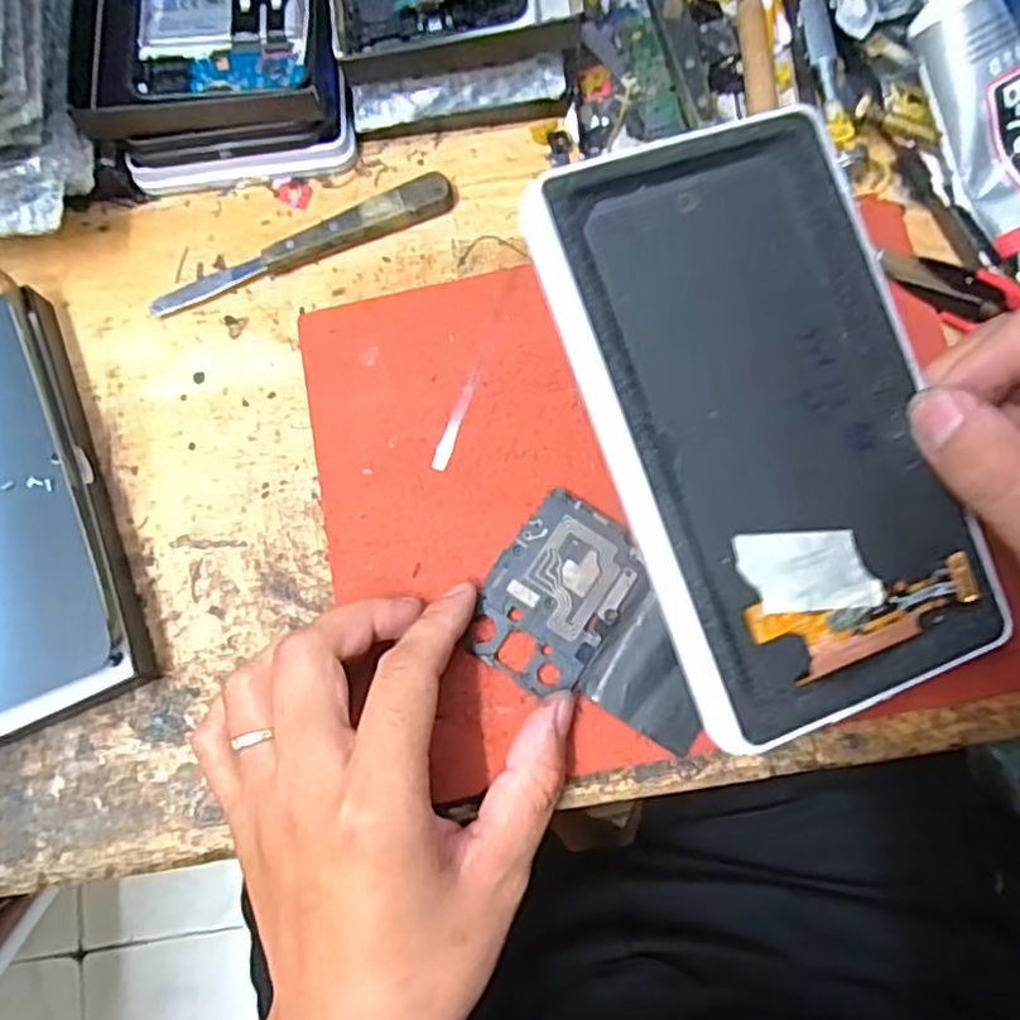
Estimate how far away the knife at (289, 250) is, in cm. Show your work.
Edge pixels: (152, 303), (452, 187)
Actual span parallel to the image plane ≈ 13.8 cm
Span in pixels = sqrt((452 - 152)^2 + (303 - 187)^2) = 322 px
Focal length ≈ 760 px
Depth = focal length * actual span / span in pixels = 760 * 13.8 / 322 = 32.6 cm
